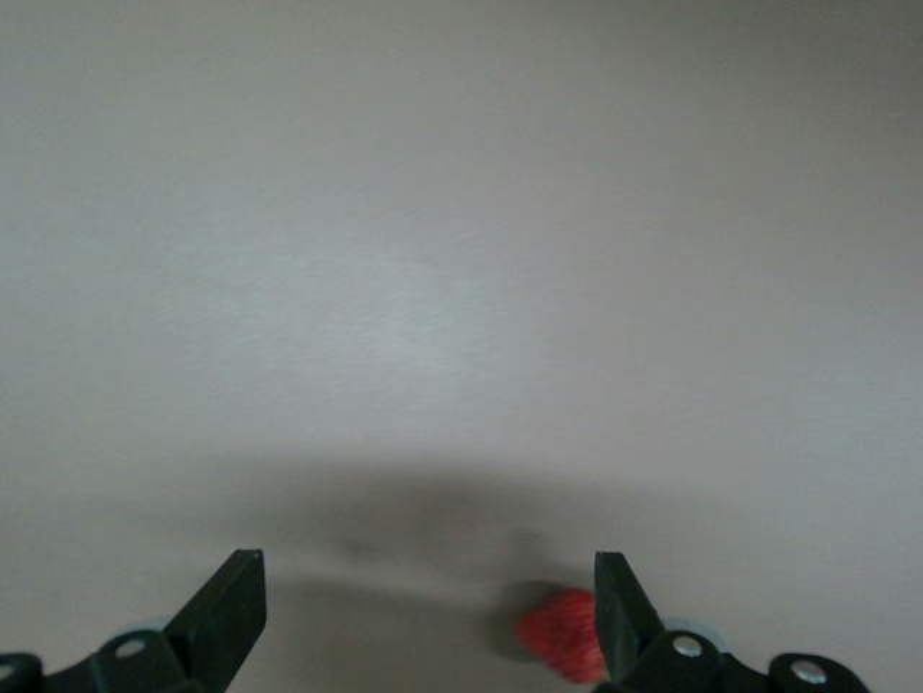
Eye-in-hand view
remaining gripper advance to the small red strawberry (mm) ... 34
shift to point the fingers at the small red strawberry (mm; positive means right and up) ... 43, -42
